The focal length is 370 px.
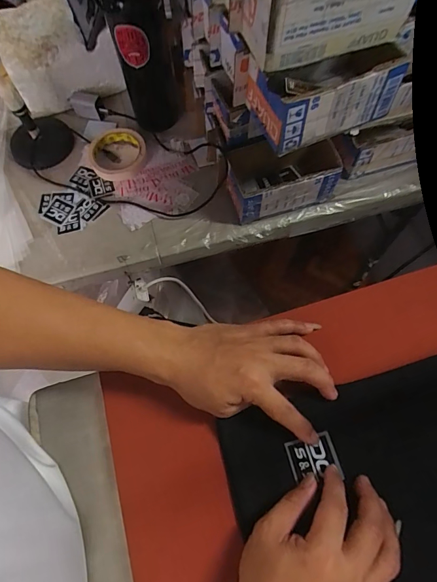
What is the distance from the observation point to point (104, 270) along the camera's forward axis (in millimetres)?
580

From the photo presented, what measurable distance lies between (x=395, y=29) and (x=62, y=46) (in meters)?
0.514

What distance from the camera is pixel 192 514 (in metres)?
0.332

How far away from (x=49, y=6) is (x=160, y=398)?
2.294 ft

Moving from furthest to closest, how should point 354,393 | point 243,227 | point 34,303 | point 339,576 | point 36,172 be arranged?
point 36,172 → point 243,227 → point 354,393 → point 34,303 → point 339,576

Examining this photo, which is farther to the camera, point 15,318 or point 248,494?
point 248,494

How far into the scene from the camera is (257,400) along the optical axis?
32.3 cm

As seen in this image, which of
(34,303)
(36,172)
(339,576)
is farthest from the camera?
(36,172)

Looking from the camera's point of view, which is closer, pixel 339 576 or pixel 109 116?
pixel 339 576

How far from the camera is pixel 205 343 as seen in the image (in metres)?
0.344

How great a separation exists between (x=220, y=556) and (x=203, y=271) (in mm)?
1117

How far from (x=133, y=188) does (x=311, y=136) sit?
0.322m

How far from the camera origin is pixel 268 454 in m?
0.348

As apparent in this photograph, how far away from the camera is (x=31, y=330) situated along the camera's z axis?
301mm

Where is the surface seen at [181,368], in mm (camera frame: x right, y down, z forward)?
(-33, 68, 328)

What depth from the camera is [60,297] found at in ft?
1.065

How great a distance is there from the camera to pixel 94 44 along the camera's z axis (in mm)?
623

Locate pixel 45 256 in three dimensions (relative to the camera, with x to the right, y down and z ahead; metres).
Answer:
(-0.275, -0.056, 0.591)

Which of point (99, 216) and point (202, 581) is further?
point (99, 216)

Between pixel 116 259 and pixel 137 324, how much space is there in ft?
0.881

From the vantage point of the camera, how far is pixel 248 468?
34.4 cm

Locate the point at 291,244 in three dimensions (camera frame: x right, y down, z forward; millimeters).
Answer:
(262, -168, 1336)

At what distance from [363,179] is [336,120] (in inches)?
8.76
